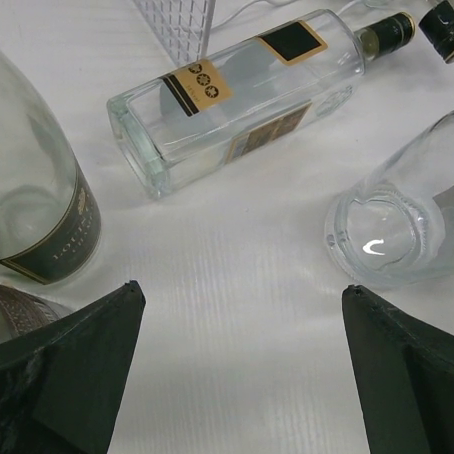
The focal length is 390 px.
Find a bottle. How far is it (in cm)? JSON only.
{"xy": [199, 117], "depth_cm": 26.2}
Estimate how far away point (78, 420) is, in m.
0.097
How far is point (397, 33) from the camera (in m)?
0.342
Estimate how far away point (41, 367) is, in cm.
8.1
